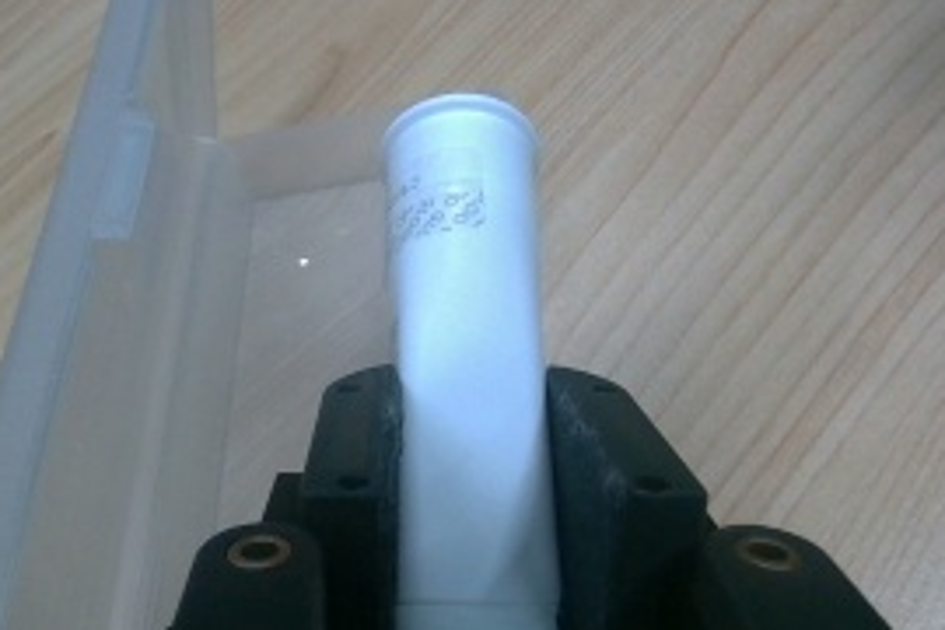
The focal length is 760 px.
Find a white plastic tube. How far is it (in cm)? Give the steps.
Location: (463, 320)
Endpoints: (405, 411), (545, 408)
Size in pixels = √((545 - 405)² + (411 - 408)²) = 140 px
Physical size ≈ 1.8 cm
Depth = focal length × physical size / size in pixels = 760 × 1.8 / 140 = 9.8 cm
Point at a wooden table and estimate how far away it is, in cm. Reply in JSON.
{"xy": [845, 253], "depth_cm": 15.7}
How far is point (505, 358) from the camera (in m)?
0.100
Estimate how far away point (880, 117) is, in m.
0.172
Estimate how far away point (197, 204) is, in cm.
17.9
